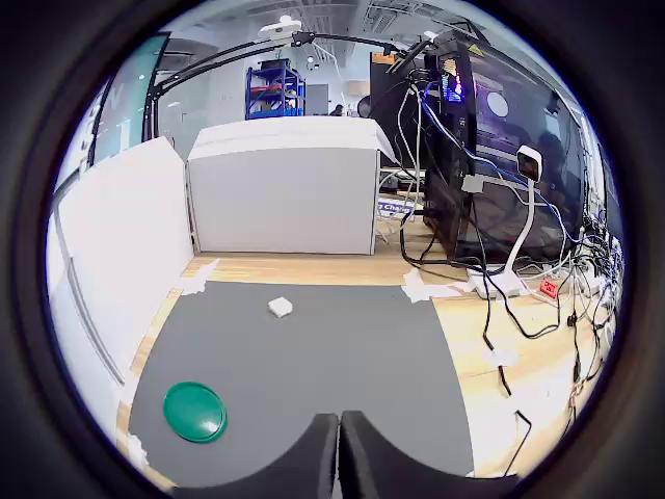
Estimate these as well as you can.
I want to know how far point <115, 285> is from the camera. It's about 10.1in away.
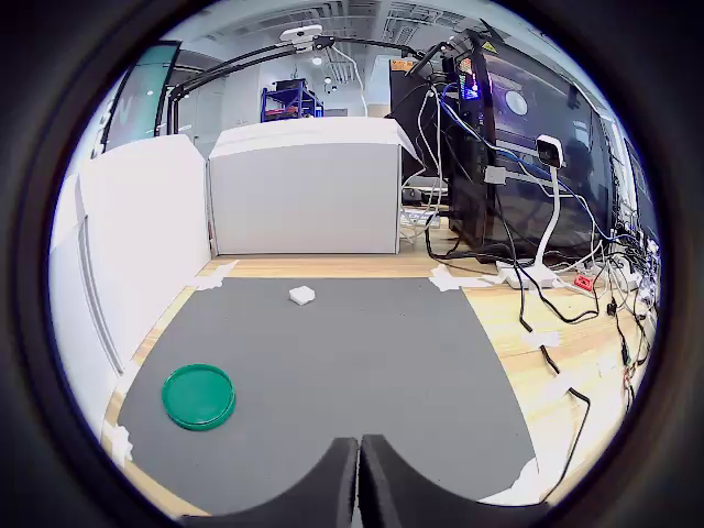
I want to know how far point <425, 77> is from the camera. It's about 18.5in away.
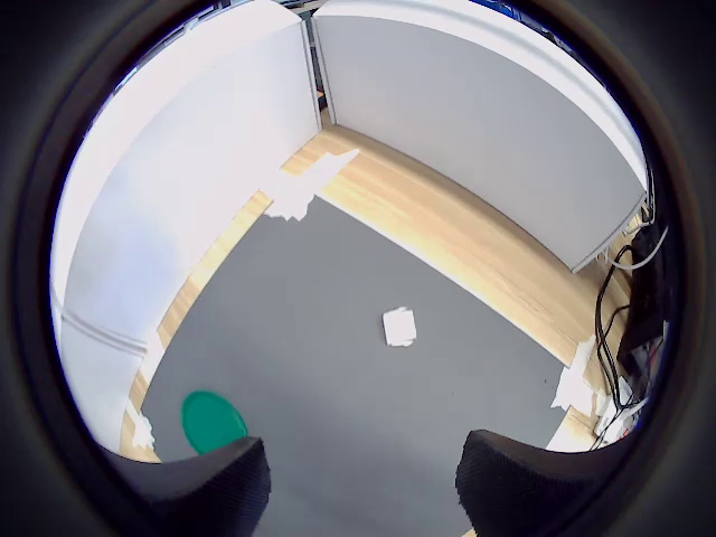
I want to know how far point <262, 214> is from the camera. It's about 12.4in away.
